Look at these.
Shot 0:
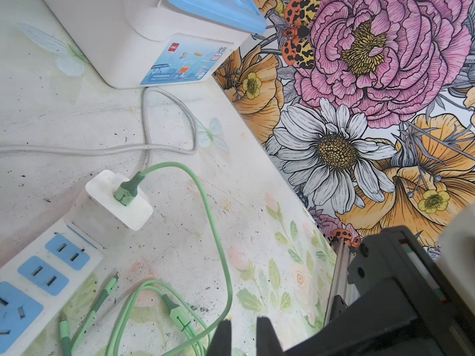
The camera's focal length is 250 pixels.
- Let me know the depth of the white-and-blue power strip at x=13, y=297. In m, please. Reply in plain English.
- From the lens, the white-and-blue power strip at x=13, y=297 is about 0.187 meters away.
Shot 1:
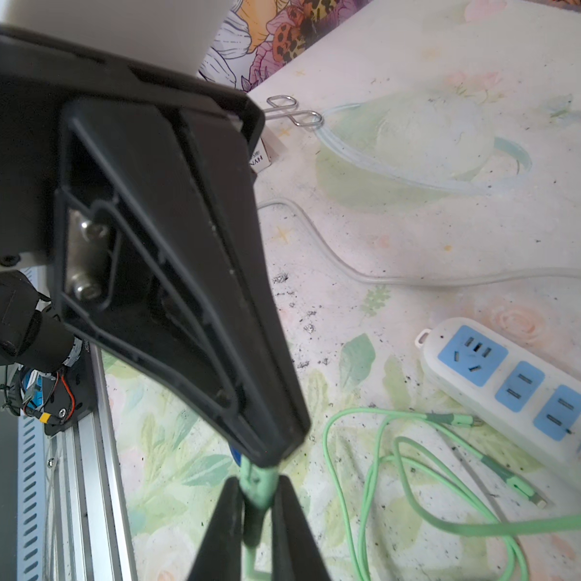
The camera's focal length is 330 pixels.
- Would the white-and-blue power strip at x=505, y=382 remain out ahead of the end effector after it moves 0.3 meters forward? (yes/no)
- no
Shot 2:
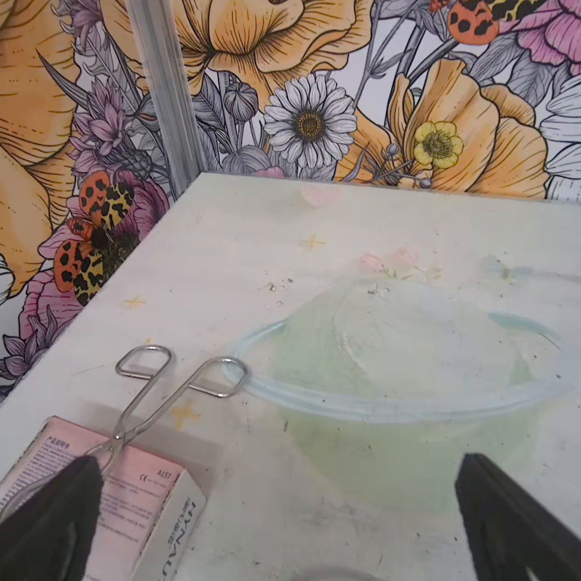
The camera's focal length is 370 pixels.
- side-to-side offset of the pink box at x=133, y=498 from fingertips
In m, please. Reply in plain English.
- Taken left-right from the claw, the pink box at x=133, y=498 is located 0.081 meters to the left.
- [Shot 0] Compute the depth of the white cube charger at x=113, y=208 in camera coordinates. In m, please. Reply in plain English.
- Seen from the camera, the white cube charger at x=113, y=208 lies at a depth of 0.217 meters.
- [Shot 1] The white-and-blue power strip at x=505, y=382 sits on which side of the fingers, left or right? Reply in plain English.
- Relative to the end effector, the white-and-blue power strip at x=505, y=382 falls on the right.
